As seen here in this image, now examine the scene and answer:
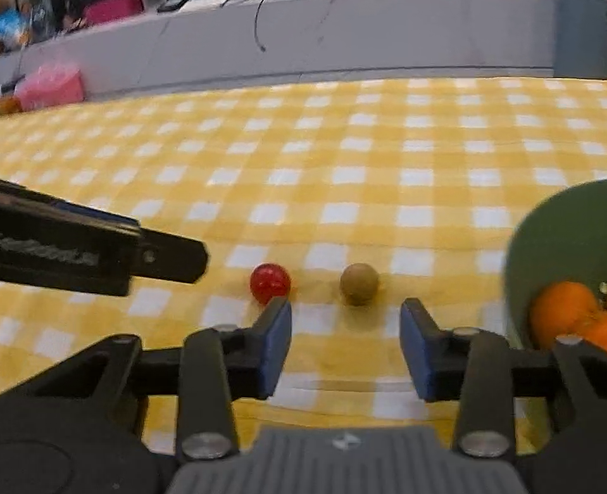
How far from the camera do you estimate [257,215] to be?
41.4cm

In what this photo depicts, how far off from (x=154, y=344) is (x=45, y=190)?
312mm

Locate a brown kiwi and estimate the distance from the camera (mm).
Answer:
(359, 283), 306 mm

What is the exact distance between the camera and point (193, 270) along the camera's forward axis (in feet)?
0.657

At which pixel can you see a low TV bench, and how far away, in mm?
(323, 30), 1659 mm

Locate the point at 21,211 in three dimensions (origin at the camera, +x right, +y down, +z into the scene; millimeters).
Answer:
(-74, -7, 109)

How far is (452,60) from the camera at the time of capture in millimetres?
1653

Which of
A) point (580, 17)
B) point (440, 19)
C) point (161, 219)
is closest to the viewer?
point (161, 219)

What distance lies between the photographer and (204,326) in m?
0.323

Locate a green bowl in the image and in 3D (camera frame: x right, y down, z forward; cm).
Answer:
[576, 226], at (16.4, -0.9, 25.4)

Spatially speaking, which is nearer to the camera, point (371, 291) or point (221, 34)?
point (371, 291)

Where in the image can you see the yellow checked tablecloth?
(418,163)

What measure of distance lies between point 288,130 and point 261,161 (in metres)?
0.070

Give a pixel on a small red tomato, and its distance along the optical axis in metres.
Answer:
[270, 281], 0.322 metres

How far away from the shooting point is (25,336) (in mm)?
332

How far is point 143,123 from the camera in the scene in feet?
2.007

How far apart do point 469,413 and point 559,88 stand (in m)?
0.599

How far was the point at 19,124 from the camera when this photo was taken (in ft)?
2.375

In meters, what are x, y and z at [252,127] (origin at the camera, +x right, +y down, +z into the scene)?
(-0.062, -0.140, 0.549)

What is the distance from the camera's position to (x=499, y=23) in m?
1.512

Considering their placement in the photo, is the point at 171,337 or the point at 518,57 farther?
the point at 518,57

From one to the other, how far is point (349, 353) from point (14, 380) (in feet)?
0.811
